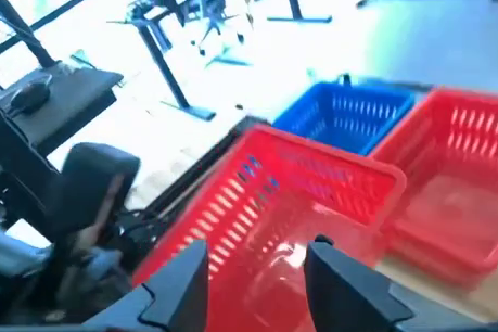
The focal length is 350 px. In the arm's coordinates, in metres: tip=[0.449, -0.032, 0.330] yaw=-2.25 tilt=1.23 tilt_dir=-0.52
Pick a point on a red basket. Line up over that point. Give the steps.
Red basket: pixel (475, 147)
Going straight down, the gripper lands: below the image
Error right in the image ≈ 0.162 m
Error up in the image ≈ 0.199 m
Image right, in the arm's axes = (cos(yaw), sin(yaw)) = (cos(-2.25), sin(-2.25)) = (-0.628, -0.778)
Image up, in the arm's axes = (-sin(yaw), cos(yaw)) = (0.778, -0.628)
Move = error right × image right + error up × image up = 0.162 × (-0.628, -0.778) + 0.199 × (0.778, -0.628) = (0.053, -0.251) m
Target = tip + move = (0.449, -0.032) + (0.053, -0.251) = (0.502, -0.283) m
Length of the move = √(0.053² + (-0.251)²) = 0.257 m
Lined up before moving (within 0.02 m)? 0.257 ≥ 0.02, so no
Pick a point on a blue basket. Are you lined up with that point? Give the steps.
Blue basket: pixel (345, 116)
Going straight down, the gripper lands: below the image
Error right in the image ≈ 0.072 m
Error up in the image ≈ 0.311 m
Image right, in the arm's axes = (cos(yaw), sin(yaw)) = (cos(-2.25), sin(-2.25)) = (-0.628, -0.778)
Image up, in the arm's axes = (-sin(yaw), cos(yaw)) = (0.778, -0.628)
Move = error right × image right + error up × image up = 0.072 × (-0.628, -0.778) + 0.311 × (0.778, -0.628) = (0.197, -0.251) m
Target = tip + move = (0.449, -0.032) + (0.197, -0.251) = (0.646, -0.283) m
Length of the move = √(0.197² + (-0.251)²) = 0.319 m
Lined up (within 0.02 m)? 0.319 ≥ 0.02, so no
